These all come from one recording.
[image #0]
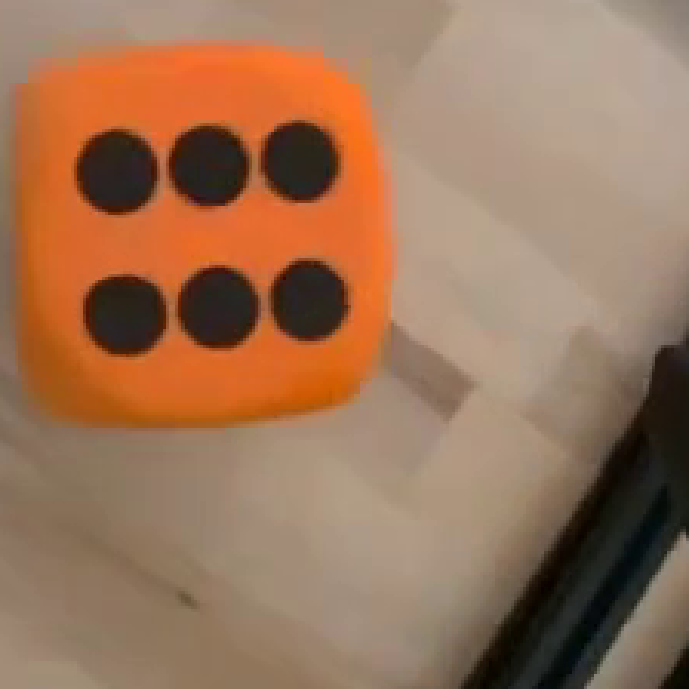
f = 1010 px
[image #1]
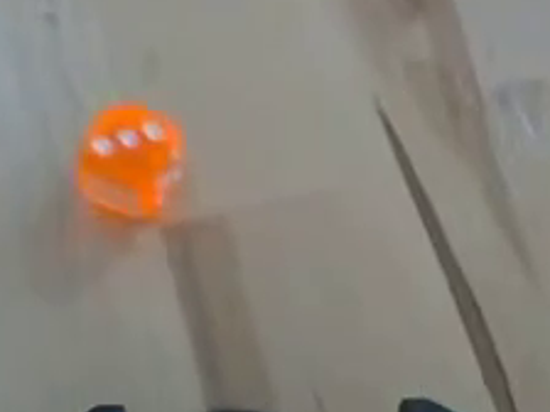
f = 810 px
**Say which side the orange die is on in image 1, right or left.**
Left

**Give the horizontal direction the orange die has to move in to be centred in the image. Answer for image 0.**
Right

